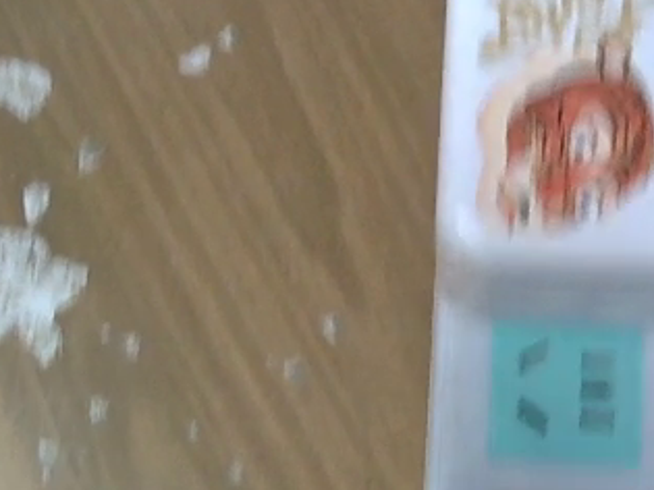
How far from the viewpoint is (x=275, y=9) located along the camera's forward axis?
0.778ft

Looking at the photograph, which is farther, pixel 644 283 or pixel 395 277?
pixel 395 277

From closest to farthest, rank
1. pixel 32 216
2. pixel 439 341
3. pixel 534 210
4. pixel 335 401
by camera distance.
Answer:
pixel 534 210 → pixel 439 341 → pixel 335 401 → pixel 32 216

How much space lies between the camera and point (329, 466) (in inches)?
7.98

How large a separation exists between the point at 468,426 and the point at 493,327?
2.3cm

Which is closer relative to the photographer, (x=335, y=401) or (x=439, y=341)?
(x=439, y=341)

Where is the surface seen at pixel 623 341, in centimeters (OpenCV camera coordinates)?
(6.6, 2.1, 17.4)

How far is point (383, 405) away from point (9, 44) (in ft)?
0.475

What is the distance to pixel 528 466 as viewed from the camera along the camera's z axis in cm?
16.8

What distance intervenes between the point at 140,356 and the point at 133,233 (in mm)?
33

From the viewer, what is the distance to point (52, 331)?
21.9cm

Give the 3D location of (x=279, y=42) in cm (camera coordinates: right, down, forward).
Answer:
(-1.3, -5.6, 23.4)

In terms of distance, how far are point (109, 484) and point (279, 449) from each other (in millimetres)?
43

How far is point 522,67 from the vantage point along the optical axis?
5.08 inches

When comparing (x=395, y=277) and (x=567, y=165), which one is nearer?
(x=567, y=165)

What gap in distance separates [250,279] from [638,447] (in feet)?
0.349

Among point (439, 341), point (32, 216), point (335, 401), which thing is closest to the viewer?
point (439, 341)

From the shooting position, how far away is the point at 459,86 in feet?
0.426

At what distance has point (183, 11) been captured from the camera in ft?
0.786

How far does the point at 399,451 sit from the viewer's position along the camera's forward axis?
0.662 feet

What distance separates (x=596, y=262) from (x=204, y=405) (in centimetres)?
12.1

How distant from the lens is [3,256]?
22.6cm

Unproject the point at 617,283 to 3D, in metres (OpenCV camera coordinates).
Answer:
(0.047, 0.006, 0.126)
